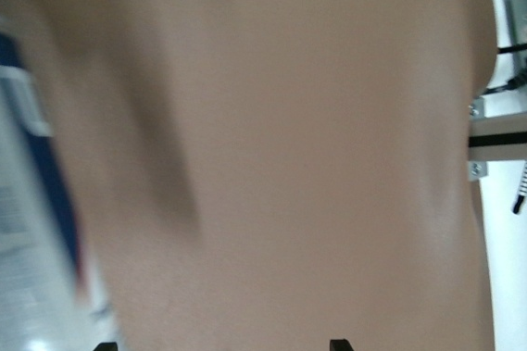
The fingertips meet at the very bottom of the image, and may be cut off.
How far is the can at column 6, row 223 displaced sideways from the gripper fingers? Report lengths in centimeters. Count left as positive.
9.5

